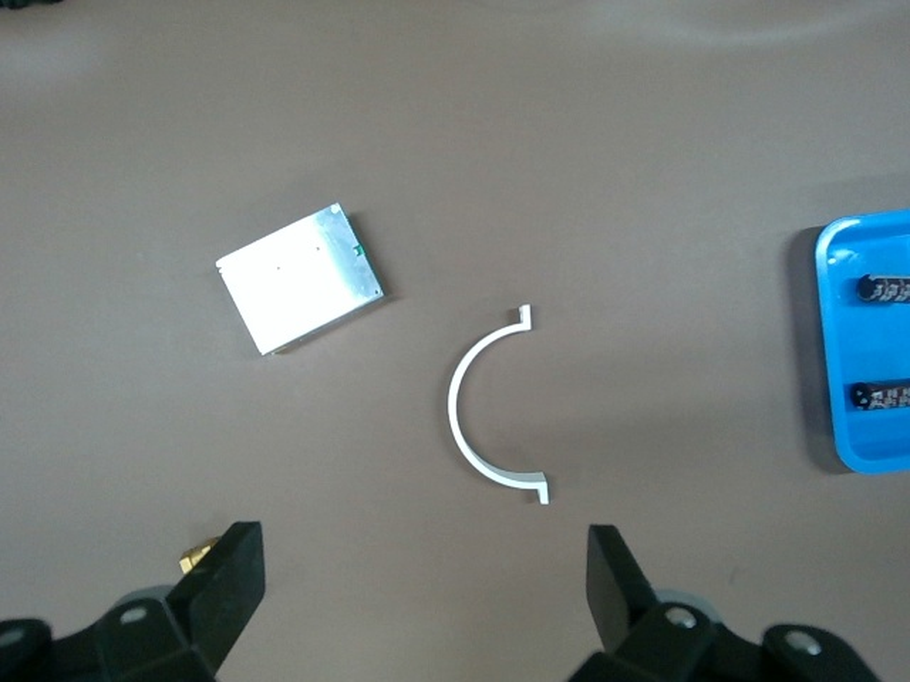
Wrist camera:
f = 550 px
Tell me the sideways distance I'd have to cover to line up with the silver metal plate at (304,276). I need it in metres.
That's 0.137 metres left.
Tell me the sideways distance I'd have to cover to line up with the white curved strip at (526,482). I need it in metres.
That's 0.077 metres right.
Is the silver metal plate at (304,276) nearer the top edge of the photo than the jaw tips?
Yes.
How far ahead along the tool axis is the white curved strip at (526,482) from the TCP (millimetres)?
379 millimetres along the approach axis.
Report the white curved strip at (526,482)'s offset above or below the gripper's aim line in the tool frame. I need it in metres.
Move the gripper 0.107 metres down.
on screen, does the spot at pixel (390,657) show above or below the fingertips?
In the camera image, the spot at pixel (390,657) is below the fingertips.
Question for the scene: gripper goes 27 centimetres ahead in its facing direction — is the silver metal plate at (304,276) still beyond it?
Yes
